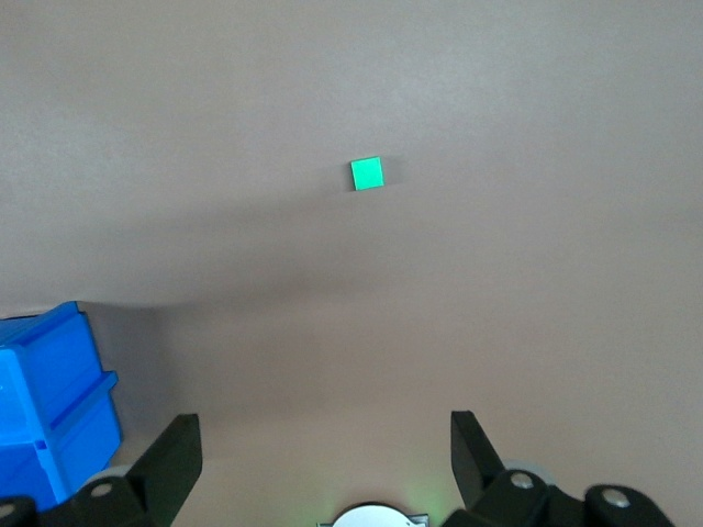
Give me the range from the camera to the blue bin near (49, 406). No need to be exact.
518 mm

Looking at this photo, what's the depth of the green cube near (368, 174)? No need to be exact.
521 mm

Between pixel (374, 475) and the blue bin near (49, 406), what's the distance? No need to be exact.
473 mm

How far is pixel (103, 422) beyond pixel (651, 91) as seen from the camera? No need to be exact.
102 mm

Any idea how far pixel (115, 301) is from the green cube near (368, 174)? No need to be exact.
403 mm

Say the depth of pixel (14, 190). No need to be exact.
560 mm

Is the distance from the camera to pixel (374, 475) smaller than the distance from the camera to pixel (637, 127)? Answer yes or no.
no

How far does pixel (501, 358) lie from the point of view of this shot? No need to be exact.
625 mm

